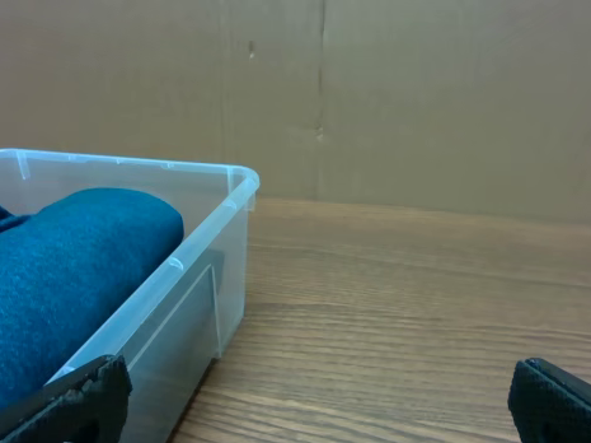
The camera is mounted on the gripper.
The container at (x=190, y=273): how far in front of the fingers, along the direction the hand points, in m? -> ~0.13 m
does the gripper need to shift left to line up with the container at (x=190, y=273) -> Yep
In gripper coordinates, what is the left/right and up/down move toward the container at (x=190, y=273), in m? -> 0.08 m to the left, 0.05 m down
